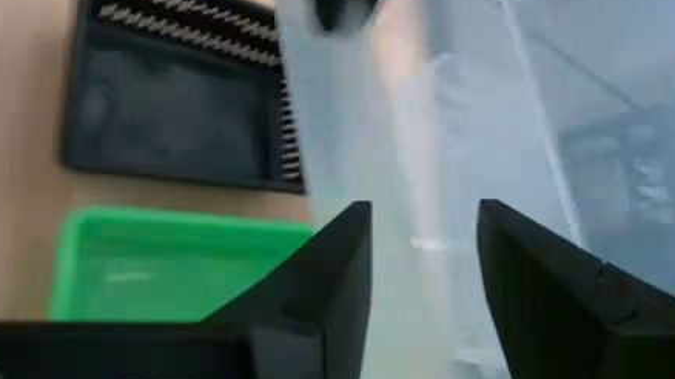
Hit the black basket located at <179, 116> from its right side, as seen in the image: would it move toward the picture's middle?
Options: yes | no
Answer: no
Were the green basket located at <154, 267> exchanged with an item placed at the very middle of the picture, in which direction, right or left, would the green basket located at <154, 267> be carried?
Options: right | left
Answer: right
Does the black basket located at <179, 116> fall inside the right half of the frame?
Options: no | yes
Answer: no
